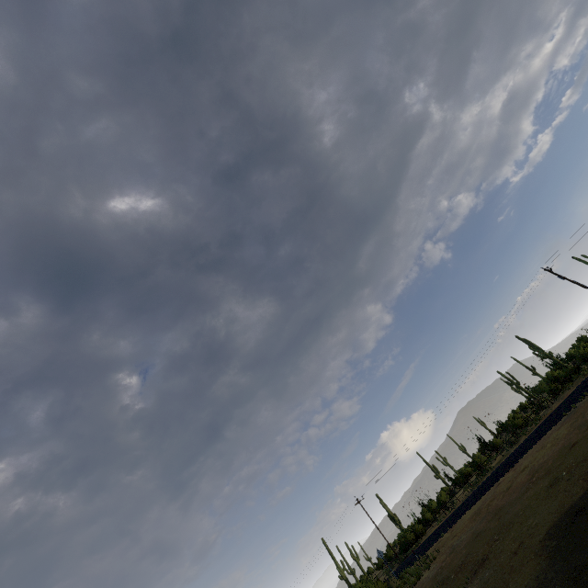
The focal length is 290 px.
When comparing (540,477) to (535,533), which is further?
(540,477)

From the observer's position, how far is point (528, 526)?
11.1 metres

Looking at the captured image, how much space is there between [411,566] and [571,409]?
63.1 ft

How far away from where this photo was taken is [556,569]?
290 inches

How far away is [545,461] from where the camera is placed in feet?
52.0

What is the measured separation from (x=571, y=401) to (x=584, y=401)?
4.79 metres

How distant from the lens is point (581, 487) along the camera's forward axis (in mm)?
9898

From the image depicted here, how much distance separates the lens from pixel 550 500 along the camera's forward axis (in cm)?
1128

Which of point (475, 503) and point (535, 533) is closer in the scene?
point (535, 533)

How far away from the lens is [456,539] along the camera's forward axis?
64.0ft

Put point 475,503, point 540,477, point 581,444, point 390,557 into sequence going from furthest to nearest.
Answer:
point 390,557 > point 475,503 > point 540,477 > point 581,444

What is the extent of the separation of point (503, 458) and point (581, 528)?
28615 millimetres

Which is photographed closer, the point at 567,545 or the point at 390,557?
the point at 567,545

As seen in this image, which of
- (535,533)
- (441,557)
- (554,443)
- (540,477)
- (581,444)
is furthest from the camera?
(441,557)

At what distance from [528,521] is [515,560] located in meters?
2.32

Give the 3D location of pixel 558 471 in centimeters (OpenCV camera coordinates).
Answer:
(1164, 784, 1296)

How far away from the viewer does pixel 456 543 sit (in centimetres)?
1875

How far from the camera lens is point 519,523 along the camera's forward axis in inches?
483

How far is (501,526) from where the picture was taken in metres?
13.9

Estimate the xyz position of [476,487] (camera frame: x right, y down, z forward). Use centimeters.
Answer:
(1957, 2075, 3155)

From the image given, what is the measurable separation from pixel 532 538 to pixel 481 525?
883 centimetres

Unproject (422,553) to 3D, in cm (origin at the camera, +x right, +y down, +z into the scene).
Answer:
(1146, 2322, 2630)

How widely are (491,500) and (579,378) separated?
55.9 ft
